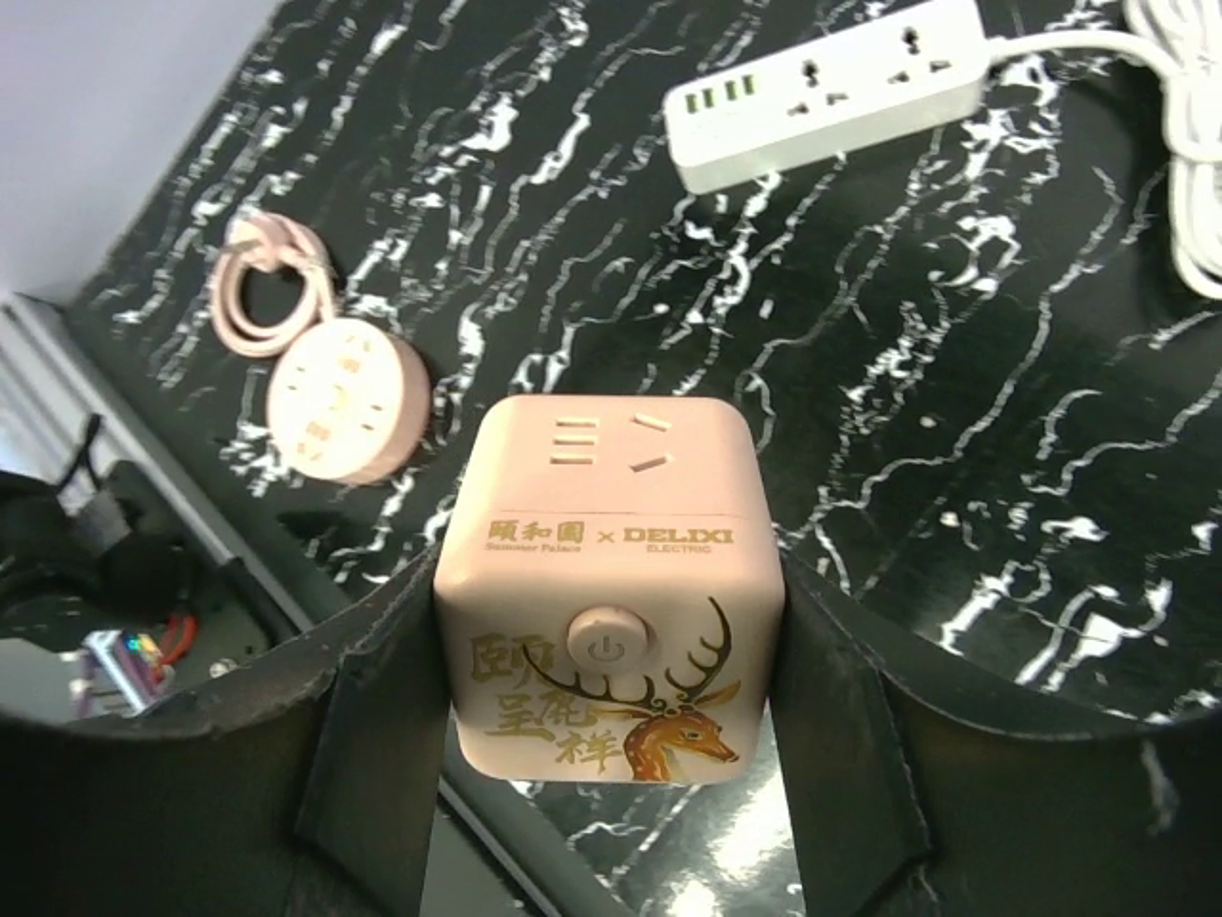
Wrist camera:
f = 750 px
Making a two-panel strip of the white power strip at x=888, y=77 and the plug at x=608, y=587 arranged as they are in the photo, which panel goes on the right, the white power strip or the plug?
Answer: the white power strip
Pushing the white power strip from its right side in the image, would it travel toward the middle or the edge of the photo?
Answer: the middle
